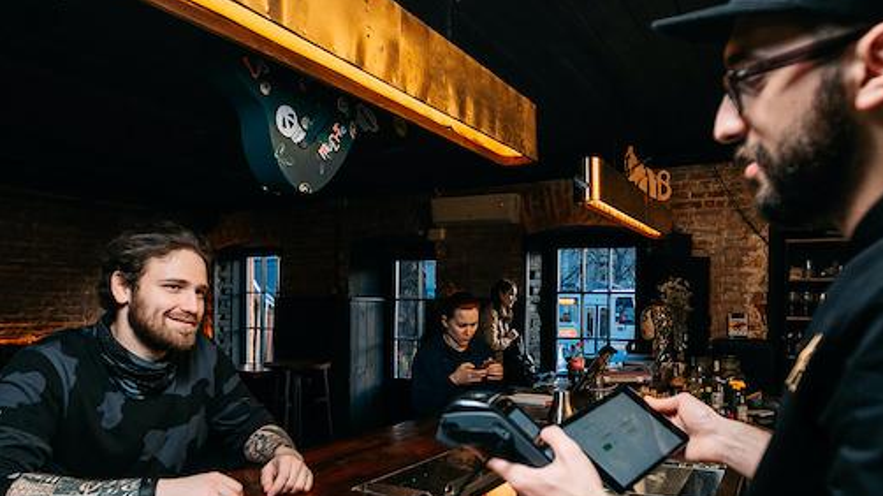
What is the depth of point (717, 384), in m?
3.838
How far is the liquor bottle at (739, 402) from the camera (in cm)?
376.2
